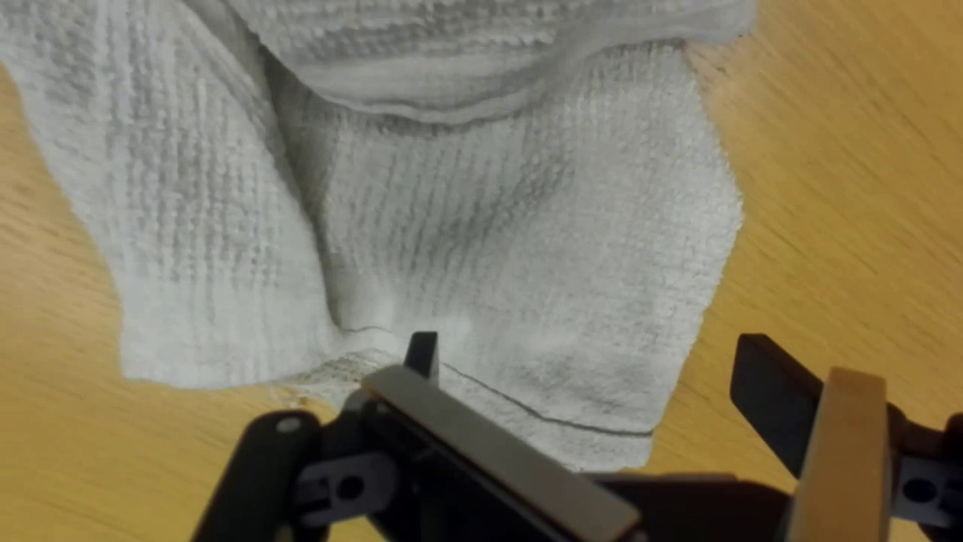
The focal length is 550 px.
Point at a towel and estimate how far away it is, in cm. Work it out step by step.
Location: (527, 226)
Edges: (90, 234), (735, 234)
Apparent size = 735 − 90 = 645 px
Actual size ≈ 21.0 cm
Depth = focal length × actual size ÷ apparent size = 550 × 21.0 ÷ 645 = 17.9 cm
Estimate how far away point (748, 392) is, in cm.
15.4
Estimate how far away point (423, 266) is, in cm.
19.8
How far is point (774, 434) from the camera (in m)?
0.141
